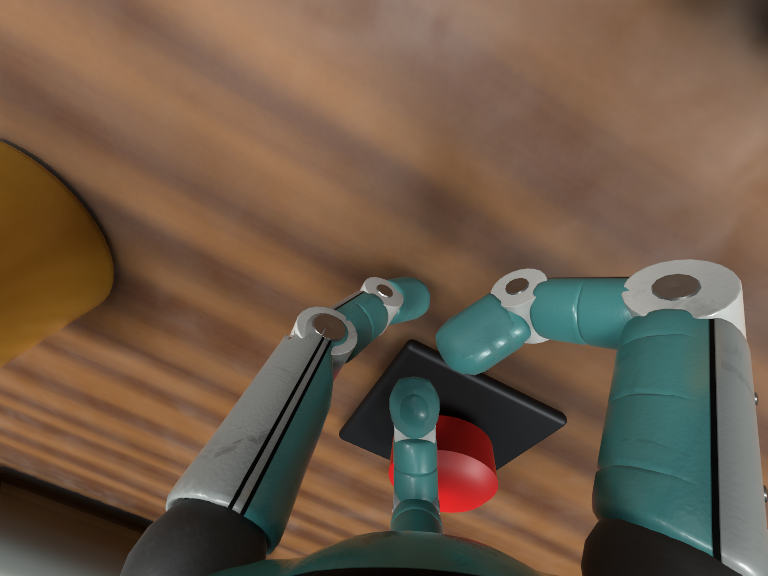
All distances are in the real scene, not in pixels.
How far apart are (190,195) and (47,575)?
16.74 inches

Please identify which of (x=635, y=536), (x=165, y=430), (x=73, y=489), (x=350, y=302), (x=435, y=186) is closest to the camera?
(x=635, y=536)

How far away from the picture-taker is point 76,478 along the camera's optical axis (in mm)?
330

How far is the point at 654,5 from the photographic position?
86 millimetres

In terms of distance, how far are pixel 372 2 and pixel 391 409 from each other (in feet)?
0.431

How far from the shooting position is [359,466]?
23.3cm

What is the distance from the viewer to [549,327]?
80 mm

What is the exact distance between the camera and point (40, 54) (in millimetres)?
116

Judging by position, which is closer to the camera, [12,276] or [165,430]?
[12,276]

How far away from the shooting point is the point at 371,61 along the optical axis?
0.335 feet

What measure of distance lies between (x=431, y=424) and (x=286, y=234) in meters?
0.100

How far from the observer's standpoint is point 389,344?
16.5 centimetres

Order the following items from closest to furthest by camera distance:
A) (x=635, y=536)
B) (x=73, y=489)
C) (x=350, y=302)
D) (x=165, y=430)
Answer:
(x=635, y=536) → (x=350, y=302) → (x=165, y=430) → (x=73, y=489)

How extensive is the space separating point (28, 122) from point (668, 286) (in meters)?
0.230

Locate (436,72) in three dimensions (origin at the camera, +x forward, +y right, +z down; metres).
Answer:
(0.101, 0.017, -0.071)

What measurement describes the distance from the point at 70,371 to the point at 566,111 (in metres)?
0.335

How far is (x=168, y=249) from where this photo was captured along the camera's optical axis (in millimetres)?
155

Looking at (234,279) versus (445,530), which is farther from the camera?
(445,530)

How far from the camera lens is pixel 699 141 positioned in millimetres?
100

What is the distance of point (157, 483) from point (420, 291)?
35.5 cm

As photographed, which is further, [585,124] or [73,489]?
[73,489]

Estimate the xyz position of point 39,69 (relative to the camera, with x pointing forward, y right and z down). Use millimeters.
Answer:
(119, -133, -84)

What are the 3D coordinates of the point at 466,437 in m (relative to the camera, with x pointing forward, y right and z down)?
(0.154, 0.041, 0.075)
